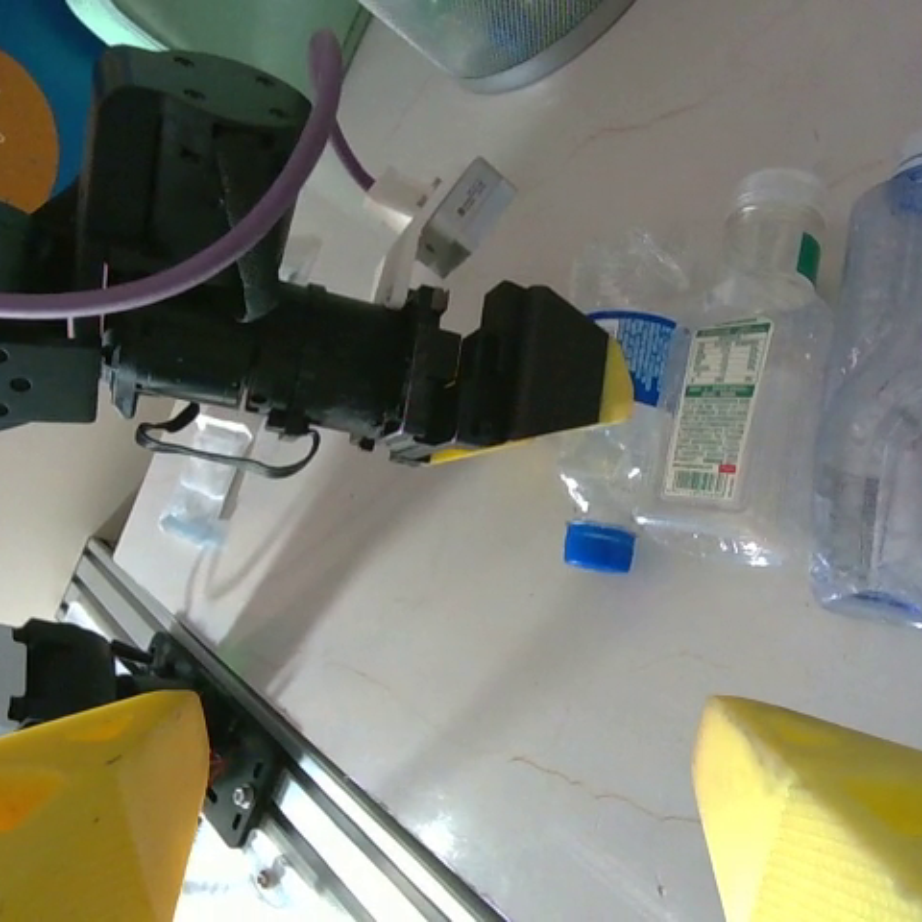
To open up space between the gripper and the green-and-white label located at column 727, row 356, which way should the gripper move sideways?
Left
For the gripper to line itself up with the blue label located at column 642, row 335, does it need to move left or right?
Right
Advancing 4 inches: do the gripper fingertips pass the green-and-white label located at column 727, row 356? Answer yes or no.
No
